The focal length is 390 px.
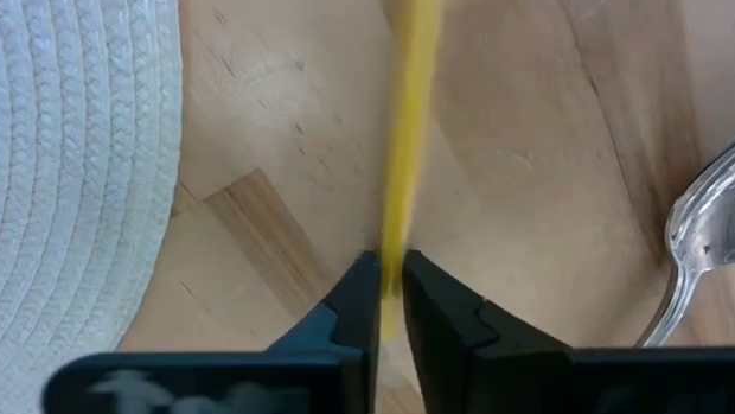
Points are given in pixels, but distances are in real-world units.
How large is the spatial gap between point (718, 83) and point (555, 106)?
0.038 m

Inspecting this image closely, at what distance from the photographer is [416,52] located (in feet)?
0.269

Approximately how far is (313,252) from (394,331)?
0.112 feet

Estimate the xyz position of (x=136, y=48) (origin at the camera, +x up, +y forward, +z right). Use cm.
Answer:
(3.2, 7.7, -4.7)

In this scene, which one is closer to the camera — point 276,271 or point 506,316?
point 506,316

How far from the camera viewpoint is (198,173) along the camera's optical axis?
3.61 inches

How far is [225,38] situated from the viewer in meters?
0.079

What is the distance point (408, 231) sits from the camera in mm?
101

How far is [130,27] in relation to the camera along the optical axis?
0.246 ft

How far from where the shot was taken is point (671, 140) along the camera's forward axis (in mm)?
94

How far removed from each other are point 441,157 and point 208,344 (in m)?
0.087

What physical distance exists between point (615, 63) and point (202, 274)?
0.113 metres

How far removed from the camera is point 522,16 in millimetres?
80

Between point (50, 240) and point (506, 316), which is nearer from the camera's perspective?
point (506, 316)

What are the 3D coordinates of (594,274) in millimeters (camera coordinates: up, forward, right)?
(-19, 111, 65)

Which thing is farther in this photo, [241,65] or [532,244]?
[532,244]

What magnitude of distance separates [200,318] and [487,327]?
0.270 ft

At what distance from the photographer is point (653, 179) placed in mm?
98

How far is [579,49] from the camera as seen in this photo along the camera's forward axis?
84mm

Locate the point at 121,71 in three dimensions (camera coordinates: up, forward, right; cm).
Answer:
(2.8, 7.8, -5.1)
